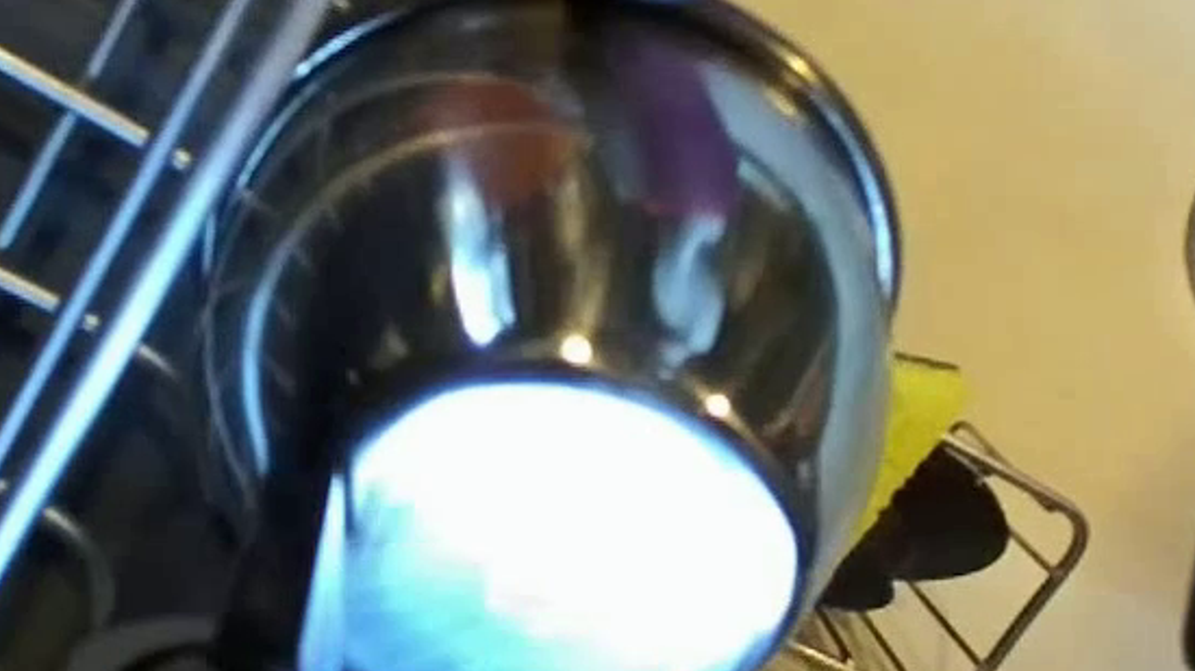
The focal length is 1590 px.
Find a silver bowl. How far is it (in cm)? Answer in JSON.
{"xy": [550, 246], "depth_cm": 16.0}
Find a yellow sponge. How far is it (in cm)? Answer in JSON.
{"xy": [928, 381], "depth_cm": 38.3}
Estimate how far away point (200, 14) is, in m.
0.24
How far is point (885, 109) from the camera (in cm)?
53.4
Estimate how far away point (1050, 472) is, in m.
0.59
